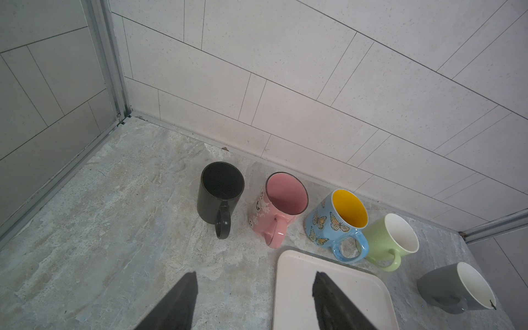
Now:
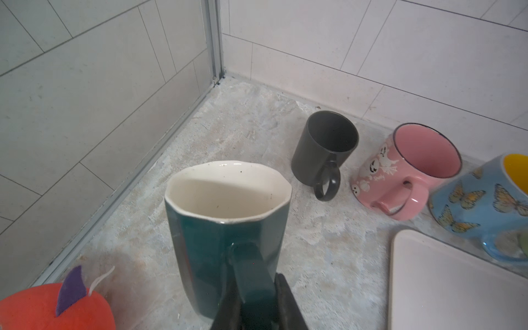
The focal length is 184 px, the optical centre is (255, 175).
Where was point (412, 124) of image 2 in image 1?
[279, 173]
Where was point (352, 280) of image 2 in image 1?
[246, 304]
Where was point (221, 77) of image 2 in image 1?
[126, 115]
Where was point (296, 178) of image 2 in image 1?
[201, 218]
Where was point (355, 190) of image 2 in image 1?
[250, 223]
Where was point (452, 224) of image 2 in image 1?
[316, 240]
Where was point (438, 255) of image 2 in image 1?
[309, 264]
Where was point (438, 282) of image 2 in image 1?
[308, 286]
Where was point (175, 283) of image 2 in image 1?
out of view
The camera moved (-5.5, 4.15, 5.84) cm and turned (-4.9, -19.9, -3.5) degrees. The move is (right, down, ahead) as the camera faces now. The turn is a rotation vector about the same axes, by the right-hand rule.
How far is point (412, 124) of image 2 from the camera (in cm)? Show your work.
Match in image 1: (279, 173)
Lens distortion: small
Without the rotation = (279, 173) rotated by (4.9, 19.9, 3.5) degrees = (351, 160)
Disparity in x = 351 − 412 = -61 px
Pixels from centre = 351 − 255 = 96 px
Depth = (focal length × move right − pixels from centre × move ahead) / disparity = (184 × (-5.5) − 96 × 5.84) / (-61) = (-1012 − 560.64) / (-61) = -1572.64 / (-61) = 25.8 cm
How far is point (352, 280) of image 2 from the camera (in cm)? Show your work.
Match in image 1: (246, 304)
Lens distortion: small, but non-square pixels can throw off triangulation
Estimated depth ≈ 26.9 cm
